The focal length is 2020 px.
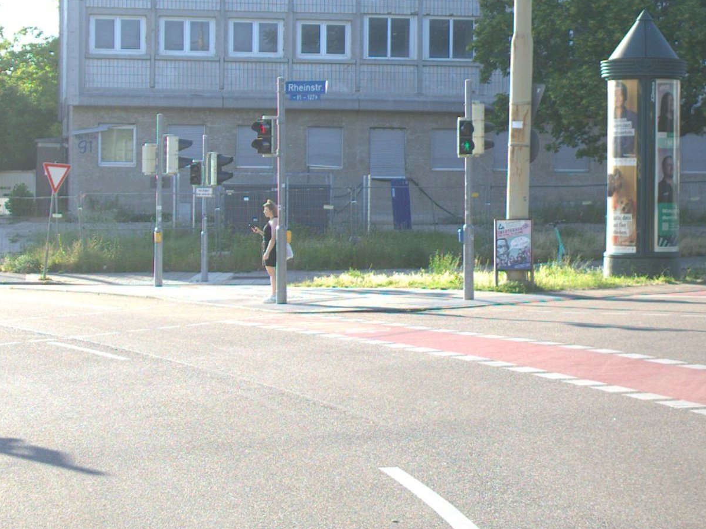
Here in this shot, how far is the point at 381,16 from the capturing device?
68208 millimetres

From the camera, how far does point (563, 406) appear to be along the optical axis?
1532 cm

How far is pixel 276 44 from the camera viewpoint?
67.8 meters

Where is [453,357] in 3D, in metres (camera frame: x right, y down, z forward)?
(0.99, 0.91, 20.04)

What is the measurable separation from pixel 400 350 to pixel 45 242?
3787 cm

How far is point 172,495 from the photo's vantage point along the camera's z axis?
1081cm

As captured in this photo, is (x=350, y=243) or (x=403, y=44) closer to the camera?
(x=350, y=243)

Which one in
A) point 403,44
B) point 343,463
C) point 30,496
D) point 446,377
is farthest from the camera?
point 403,44

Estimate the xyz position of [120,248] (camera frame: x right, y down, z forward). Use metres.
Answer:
(-5.96, -0.40, 51.79)

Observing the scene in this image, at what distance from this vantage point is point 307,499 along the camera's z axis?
10687 mm

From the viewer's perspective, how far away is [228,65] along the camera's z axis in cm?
6733

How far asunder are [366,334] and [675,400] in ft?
27.5

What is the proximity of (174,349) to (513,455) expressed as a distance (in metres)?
9.59

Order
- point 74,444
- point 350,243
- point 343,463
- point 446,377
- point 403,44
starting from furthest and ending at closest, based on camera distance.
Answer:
point 403,44, point 350,243, point 446,377, point 74,444, point 343,463

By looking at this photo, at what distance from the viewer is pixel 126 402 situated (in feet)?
52.5

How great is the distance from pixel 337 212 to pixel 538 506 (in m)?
45.7

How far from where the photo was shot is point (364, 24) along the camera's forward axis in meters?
68.1

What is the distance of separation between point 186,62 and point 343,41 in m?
5.37

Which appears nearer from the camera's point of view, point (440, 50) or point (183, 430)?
point (183, 430)

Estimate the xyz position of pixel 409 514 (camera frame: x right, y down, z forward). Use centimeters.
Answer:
(29, 125, 1020)

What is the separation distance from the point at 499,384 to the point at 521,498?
6419mm

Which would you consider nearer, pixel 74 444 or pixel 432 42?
pixel 74 444

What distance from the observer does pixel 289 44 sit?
67.8 m
